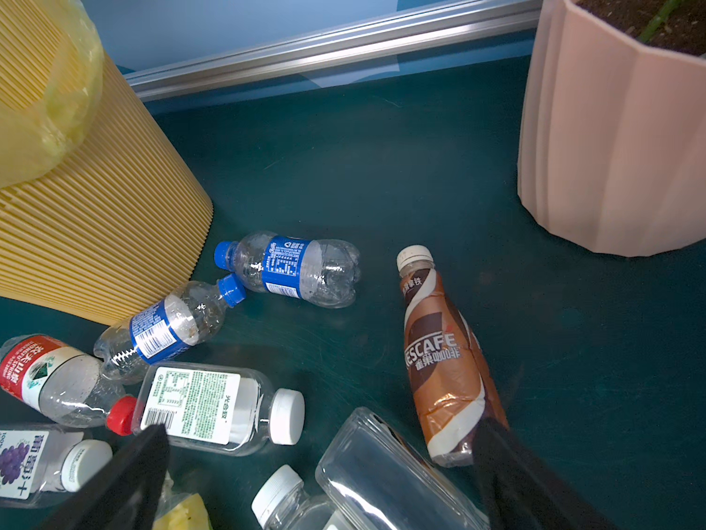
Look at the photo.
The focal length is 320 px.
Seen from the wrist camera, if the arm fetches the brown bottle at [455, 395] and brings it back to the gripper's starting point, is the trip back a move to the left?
yes
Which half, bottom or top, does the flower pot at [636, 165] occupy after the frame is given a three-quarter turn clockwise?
top
